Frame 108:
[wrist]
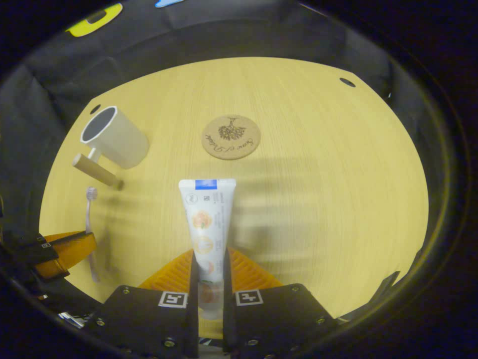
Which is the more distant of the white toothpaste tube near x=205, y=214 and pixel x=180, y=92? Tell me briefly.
pixel x=180, y=92

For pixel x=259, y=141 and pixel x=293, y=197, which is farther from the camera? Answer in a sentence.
It would be pixel x=259, y=141.

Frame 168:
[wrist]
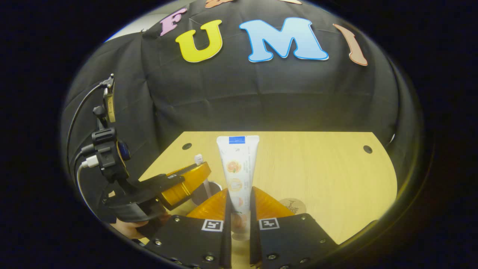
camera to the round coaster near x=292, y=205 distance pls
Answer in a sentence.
It's roughly 9.1 inches from the lens.

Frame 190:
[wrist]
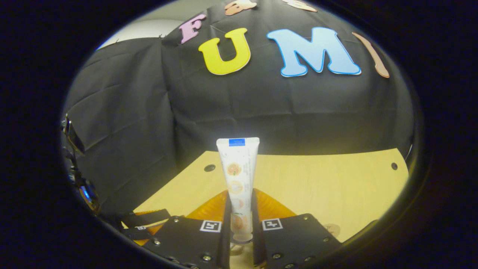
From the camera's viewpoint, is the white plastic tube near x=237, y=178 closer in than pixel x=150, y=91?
Yes

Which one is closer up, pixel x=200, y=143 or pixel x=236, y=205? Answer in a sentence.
Pixel x=236, y=205 is closest.

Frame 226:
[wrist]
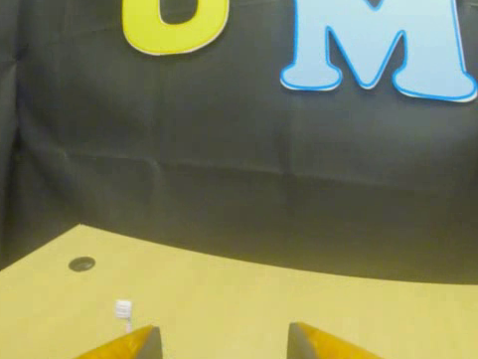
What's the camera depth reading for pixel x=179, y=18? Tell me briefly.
Estimated at 23.8 inches.

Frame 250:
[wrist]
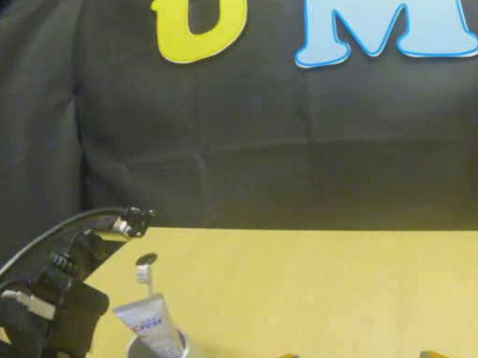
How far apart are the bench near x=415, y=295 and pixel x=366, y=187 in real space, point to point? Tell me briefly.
Best guess: 11.5 inches.

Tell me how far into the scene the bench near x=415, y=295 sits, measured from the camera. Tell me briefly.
Estimated at 12.9 inches.

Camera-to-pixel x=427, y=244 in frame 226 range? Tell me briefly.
Roughly 20.5 inches.

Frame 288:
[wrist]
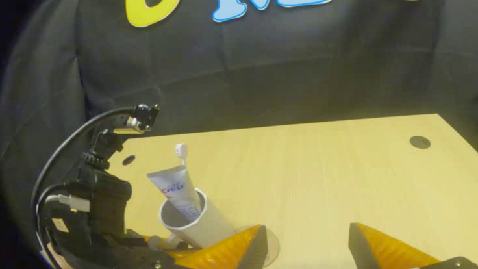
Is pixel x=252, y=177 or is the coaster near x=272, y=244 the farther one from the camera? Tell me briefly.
Farther: pixel x=252, y=177

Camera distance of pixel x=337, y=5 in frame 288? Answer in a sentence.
The depth is 15.4 inches.

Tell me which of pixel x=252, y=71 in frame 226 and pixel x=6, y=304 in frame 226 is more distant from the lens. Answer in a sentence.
That's pixel x=252, y=71 in frame 226.

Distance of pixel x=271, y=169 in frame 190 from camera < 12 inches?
No

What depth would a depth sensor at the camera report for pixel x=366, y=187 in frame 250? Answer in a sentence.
I'd say 22.3 inches.

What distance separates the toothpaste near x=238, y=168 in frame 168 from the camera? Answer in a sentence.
The toothpaste near x=238, y=168 in frame 168 sits about 4.1 inches away.

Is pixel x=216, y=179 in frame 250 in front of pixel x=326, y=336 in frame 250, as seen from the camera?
No

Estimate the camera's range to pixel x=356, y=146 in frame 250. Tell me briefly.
21.9 inches.

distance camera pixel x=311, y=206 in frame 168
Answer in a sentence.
That's 8.5 inches.

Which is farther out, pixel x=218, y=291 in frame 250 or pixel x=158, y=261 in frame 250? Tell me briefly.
pixel x=158, y=261 in frame 250

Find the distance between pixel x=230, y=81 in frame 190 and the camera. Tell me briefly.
Approximately 21.3 inches.

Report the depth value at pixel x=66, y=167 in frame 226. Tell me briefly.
About 29.8 inches from the camera.

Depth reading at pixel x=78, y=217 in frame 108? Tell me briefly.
Maybe 7.4 inches.

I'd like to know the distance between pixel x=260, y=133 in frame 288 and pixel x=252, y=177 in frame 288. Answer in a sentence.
It's about 8.0 inches.

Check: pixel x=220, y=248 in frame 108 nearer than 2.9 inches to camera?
No

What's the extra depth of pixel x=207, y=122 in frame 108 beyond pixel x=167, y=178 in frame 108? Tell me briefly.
1.7 inches more distance.

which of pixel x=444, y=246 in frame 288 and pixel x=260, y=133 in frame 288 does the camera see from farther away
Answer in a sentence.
Pixel x=260, y=133 in frame 288 is further away.

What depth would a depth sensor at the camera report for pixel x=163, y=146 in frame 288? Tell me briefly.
Roughly 26.1 inches from the viewpoint.

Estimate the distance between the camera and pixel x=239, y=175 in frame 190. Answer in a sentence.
The depth is 4.1 inches.

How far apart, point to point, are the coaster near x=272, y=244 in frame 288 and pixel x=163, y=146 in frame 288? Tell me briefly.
Estimated: 20.2 inches.

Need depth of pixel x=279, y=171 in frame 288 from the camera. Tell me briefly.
Around 16.7 inches.

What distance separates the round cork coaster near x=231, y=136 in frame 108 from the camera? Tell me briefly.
9.5 inches.

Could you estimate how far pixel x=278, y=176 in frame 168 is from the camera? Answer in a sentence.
It's 13.1 inches away.

